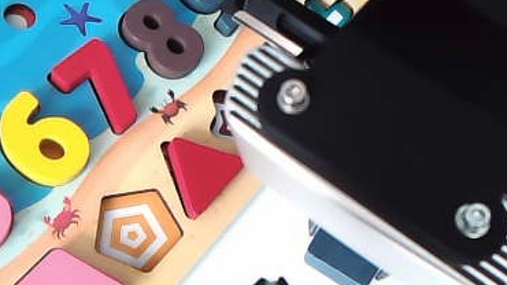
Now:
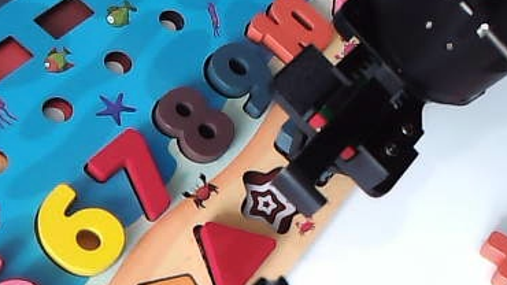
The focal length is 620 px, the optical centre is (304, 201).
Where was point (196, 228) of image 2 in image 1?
[164, 144]
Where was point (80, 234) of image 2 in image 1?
[43, 144]
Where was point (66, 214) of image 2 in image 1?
[29, 122]
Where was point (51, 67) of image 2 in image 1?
out of view
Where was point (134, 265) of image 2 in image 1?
[100, 177]
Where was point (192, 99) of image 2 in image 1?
[160, 11]
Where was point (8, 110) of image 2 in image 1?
out of view
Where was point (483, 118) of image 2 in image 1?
hidden
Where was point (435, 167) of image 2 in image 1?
hidden
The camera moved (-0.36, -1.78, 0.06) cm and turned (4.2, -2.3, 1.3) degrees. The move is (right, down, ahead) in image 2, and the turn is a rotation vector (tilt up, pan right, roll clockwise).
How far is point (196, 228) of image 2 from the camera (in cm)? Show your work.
Match in image 1: (164, 144)
Lens distortion: small
Corrected for the turn = (164, 144) rotated by (-4.2, 2.3, -1.3) degrees = (190, 193)
Parallax in y = 193 - 228 = -35 px
Pixels from centre = 193 - 201 = -8 px
Depth = (focal length · move down - pixels from centre · move ahead) / parallax = (620 · (-1.78) - (-8) · 0.06) / (-35) = (-1103.6 - (-0.48)) / (-35) = -1103.12 / (-35) = 31.5 cm
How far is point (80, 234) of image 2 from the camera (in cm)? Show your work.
Match in image 1: (43, 144)
Lens distortion: small
Corrected for the turn = (43, 144) rotated by (-4.2, 2.3, -1.3) degrees = (72, 196)
Parallax in y = 196 - 234 = -38 px
Pixels from centre = 196 - 201 = -5 px
Depth = (focal length · move down - pixels from centre · move ahead) / parallax = (620 · (-1.78) - (-5) · 0.06) / (-38) = (-1103.6 - (-0.3)) / (-38) = -1103.3 / (-38) = 29.0 cm
